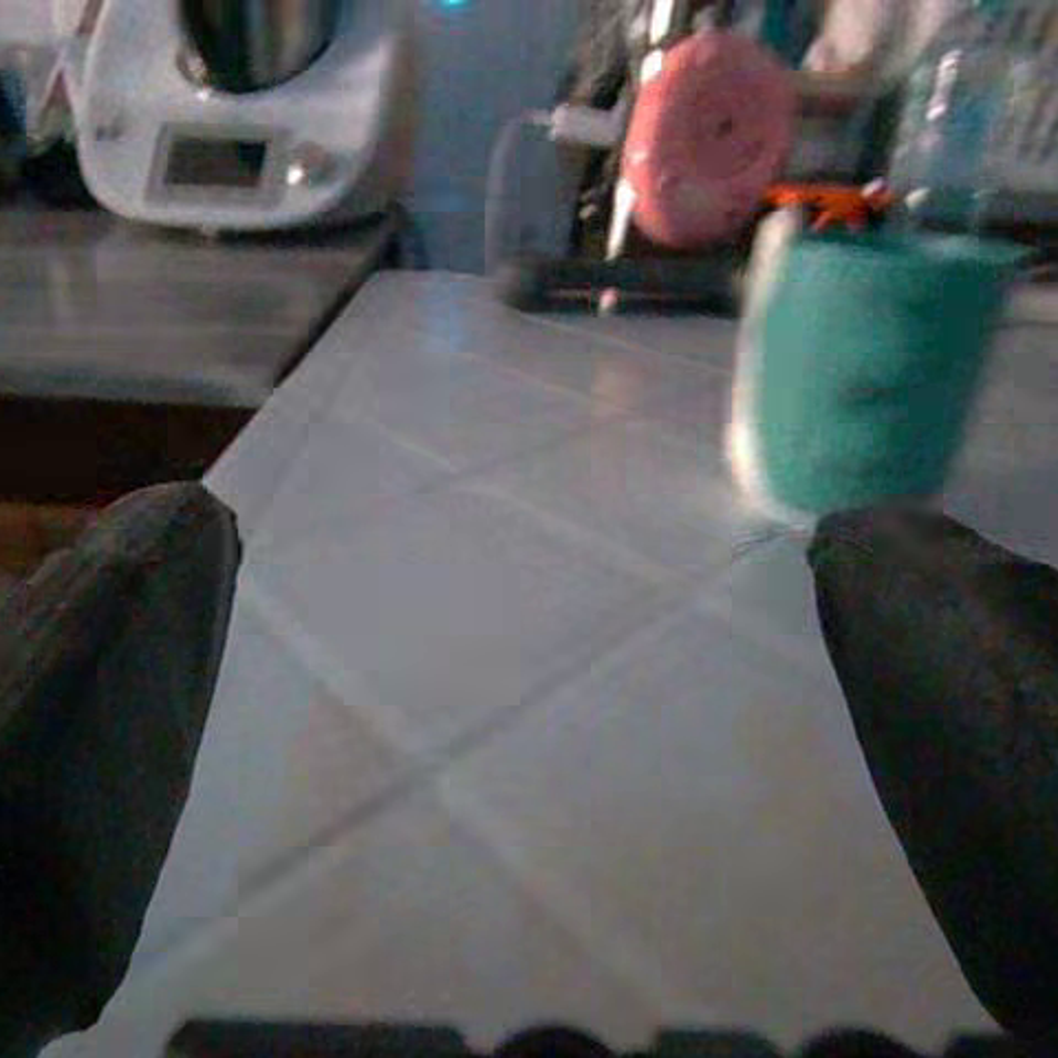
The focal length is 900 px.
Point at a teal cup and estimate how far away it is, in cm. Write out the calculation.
Pixel: (860, 364)
Opposite edges: (737, 346), (973, 401)
Apparent size = sqrt((973 - 737)**2 + (401 - 346)**2) = 242 px
Actual size ~ 7.6 cm
Distance = focal length * actual size / apparent size = 900 * 7.6 / 242 = 28.3 cm
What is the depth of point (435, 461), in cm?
35.7
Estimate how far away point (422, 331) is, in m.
0.564
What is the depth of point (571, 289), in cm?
63.4
